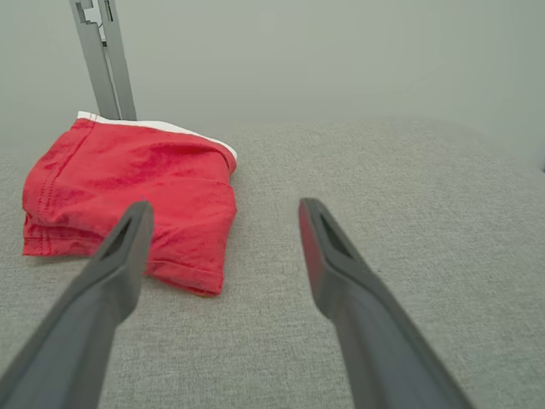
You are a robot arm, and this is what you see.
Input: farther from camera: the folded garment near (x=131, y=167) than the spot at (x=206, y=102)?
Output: Nope
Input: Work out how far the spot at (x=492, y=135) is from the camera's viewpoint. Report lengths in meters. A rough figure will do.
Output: 0.88 meters
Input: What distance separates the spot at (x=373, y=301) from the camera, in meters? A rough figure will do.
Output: 0.08 meters
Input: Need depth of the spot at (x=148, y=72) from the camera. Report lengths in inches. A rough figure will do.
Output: 27 inches
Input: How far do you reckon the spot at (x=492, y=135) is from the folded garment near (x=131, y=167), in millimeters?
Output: 851 millimeters
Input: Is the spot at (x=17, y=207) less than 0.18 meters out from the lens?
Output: Nope
